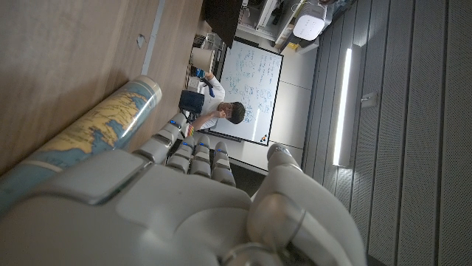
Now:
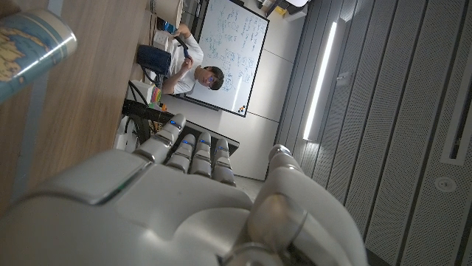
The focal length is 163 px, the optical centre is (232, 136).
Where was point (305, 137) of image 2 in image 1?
[335, 163]
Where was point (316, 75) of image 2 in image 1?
[337, 99]
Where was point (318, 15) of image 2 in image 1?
[331, 44]
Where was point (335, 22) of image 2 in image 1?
[349, 48]
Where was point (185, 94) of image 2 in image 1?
[209, 128]
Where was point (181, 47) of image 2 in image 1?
[207, 87]
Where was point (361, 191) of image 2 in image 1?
[417, 222]
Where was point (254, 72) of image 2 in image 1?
[273, 103]
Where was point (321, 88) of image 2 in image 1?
[346, 111]
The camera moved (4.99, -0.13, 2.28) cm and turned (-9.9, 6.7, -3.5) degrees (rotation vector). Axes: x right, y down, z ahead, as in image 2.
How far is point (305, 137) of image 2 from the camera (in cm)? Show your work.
Same point in image 1: (335, 163)
Lens distortion: small
Without the rotation = (335, 163) rotated by (9.9, -6.7, 3.5) degrees = (308, 139)
Parallax in x = 308 - 305 = 3 px, too small to triangulate
Estimated depth ≈ 183.4 cm
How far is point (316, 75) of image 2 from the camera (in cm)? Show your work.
Same point in image 1: (337, 99)
Lens distortion: small
Without the rotation = (337, 99) rotated by (9.9, -6.7, 3.5) degrees = (319, 77)
Parallax in x = 319 - 316 = 3 px, too small to triangulate
Estimated depth ≈ 205.6 cm
